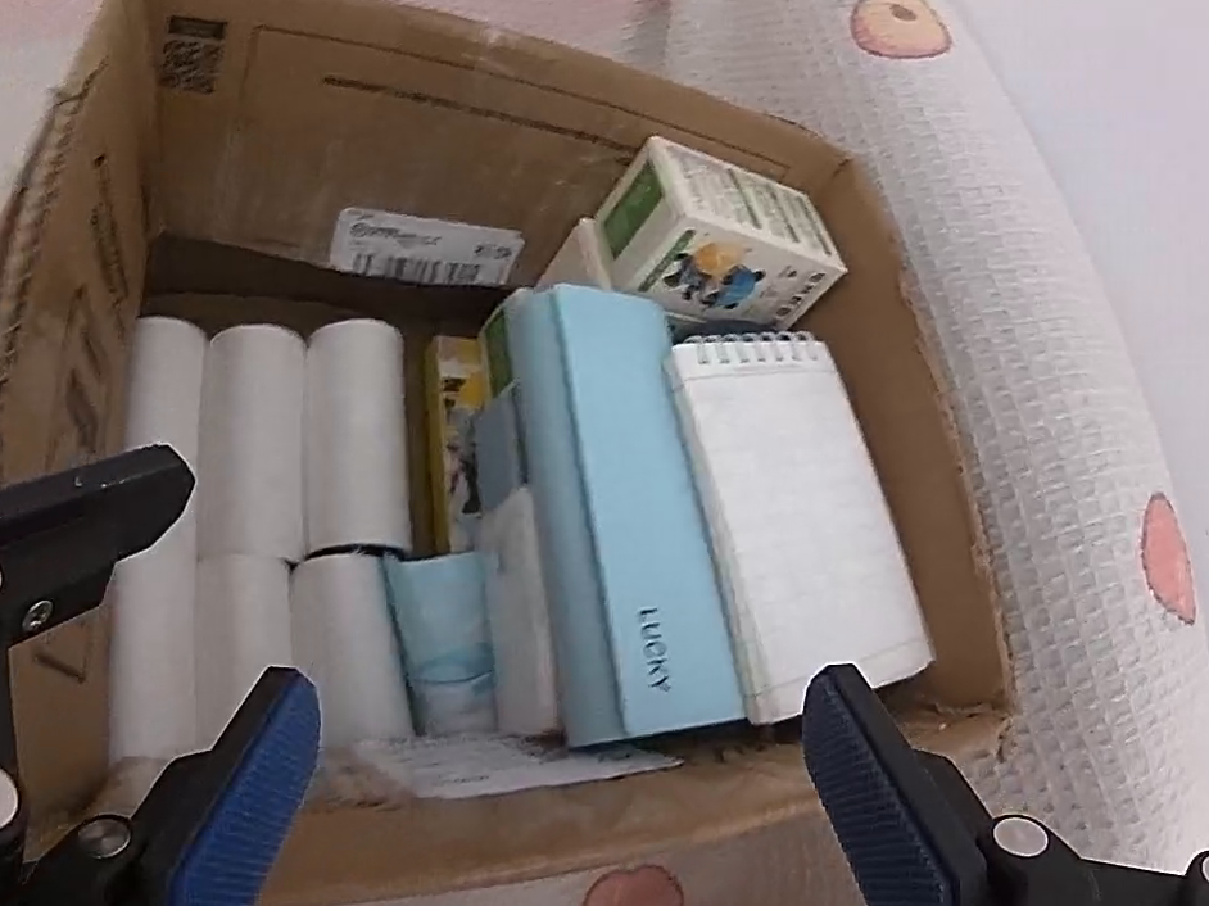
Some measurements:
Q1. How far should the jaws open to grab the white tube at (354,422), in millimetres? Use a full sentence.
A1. To grasp the white tube at (354,422), the gripper must open about 38 millimetres.

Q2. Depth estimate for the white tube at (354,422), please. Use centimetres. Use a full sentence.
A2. From the viewpoint of this photo, the white tube at (354,422) is 28.6 centimetres away.

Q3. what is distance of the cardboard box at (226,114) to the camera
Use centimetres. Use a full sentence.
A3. The depth of the cardboard box at (226,114) is 23.1 centimetres.

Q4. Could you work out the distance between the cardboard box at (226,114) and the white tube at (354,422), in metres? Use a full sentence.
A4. Taking depth into account, the cardboard box at (226,114) and the white tube at (354,422) are 0.121 metres apart.

